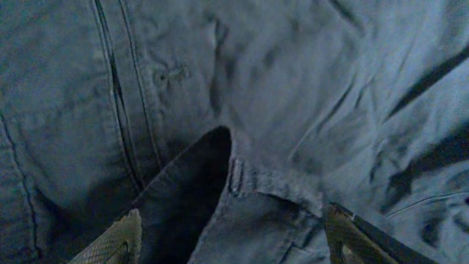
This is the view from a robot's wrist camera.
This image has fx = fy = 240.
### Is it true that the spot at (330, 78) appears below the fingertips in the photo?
No.

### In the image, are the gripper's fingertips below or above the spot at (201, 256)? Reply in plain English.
In the image, the gripper's fingertips are above the spot at (201, 256).

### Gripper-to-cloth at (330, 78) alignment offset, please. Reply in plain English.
Needs 6.9 cm to the right and 3.2 cm up to point at the cloth at (330, 78).

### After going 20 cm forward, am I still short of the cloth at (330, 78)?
No.

